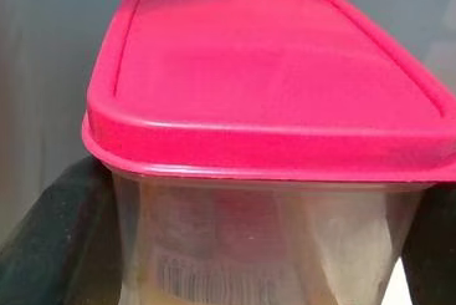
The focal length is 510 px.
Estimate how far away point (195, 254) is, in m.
0.093
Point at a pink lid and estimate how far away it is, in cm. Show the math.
Location: (241, 81)
Endpoints: (93, 74), (443, 87)
Size in the image = sqrt((443 - 93)**2 + (87 - 74)**2) = 350 px
Real size ~ 6.6 cm
Depth = focal length * real size / size in the image = 510 * 6.6 / 350 = 9.6 cm
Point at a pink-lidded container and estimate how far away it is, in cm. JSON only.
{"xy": [272, 137], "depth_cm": 7.7}
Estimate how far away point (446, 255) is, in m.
0.080
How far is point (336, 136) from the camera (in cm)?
7.8
